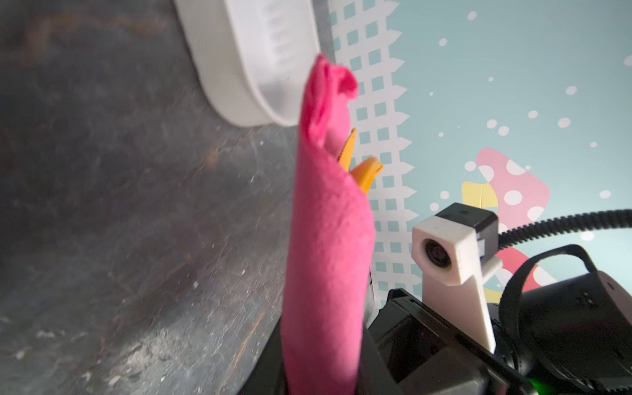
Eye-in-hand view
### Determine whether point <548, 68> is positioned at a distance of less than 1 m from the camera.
yep

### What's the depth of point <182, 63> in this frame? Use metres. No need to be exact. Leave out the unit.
0.19

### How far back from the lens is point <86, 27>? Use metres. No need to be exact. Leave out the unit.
0.13

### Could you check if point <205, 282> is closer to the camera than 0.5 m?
yep

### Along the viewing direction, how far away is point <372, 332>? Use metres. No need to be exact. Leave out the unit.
0.15

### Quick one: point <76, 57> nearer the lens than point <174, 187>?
yep

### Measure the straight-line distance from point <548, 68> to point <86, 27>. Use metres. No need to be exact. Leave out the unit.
0.68

